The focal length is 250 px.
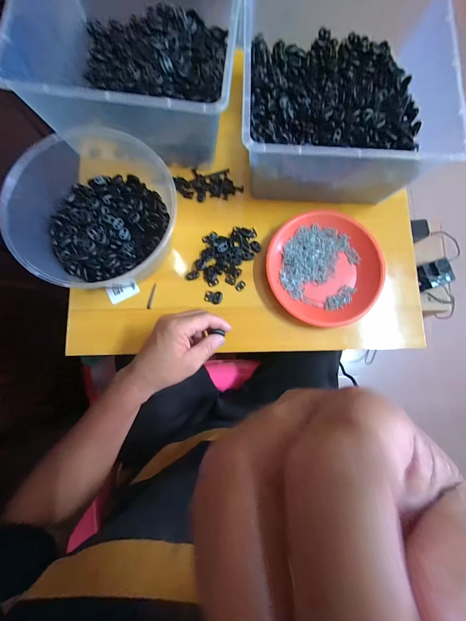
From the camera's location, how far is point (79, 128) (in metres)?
0.396

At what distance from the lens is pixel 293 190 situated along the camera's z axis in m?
0.454

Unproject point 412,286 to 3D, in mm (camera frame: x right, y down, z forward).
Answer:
(321, -43, 454)

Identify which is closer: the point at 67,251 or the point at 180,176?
the point at 67,251

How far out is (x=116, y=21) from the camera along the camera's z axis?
1.532 feet

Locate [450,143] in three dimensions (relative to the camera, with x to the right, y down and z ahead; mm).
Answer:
(299, -230, 350)

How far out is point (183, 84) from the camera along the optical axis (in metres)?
0.429

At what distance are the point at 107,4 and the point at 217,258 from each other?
1.642ft

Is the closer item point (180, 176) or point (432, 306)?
point (180, 176)

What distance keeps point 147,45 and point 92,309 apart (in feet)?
1.510

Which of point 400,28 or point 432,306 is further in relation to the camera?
point 432,306

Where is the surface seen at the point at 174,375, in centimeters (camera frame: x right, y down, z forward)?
(-6.9, 7.7, 30.4)

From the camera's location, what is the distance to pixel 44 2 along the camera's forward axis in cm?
37.2

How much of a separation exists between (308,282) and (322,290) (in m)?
0.028

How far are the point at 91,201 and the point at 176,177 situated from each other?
148mm

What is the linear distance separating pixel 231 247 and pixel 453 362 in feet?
3.732

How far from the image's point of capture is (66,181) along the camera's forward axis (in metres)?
0.406

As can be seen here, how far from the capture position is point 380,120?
1.356 feet

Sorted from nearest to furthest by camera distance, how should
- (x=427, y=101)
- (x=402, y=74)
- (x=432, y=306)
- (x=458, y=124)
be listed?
(x=458, y=124) < (x=427, y=101) < (x=402, y=74) < (x=432, y=306)

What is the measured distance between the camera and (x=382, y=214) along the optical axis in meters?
0.483

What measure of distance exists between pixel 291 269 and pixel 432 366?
1.116 metres

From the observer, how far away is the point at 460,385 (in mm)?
1022

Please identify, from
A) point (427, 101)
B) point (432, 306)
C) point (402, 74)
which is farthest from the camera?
point (432, 306)
